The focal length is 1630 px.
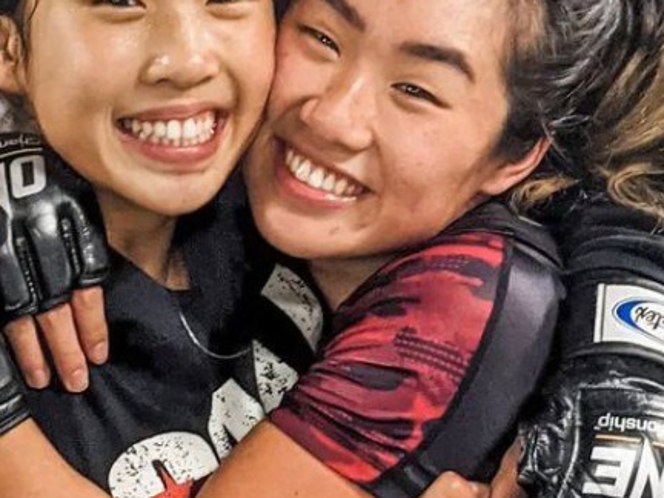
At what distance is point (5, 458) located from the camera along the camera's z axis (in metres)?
1.21

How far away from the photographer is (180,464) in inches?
53.1

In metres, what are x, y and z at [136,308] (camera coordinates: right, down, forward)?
(-0.16, 0.05, 1.36)

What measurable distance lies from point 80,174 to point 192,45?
0.16m

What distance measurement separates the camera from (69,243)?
1317 millimetres

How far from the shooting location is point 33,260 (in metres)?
1.30

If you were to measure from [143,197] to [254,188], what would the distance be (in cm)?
14

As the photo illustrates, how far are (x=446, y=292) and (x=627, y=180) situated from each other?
25 cm

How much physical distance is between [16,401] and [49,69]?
0.28 metres

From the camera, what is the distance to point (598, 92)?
4.92ft

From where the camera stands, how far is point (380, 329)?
4.32 ft

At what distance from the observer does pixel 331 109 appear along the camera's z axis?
1.37m

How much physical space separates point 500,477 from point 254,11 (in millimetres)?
434

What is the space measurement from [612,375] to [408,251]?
22 centimetres

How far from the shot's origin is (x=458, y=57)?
1365mm

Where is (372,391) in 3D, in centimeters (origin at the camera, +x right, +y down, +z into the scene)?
(3, 11, 129)

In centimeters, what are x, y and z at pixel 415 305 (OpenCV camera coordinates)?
(7, 5, 132)

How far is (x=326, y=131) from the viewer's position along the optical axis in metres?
1.36
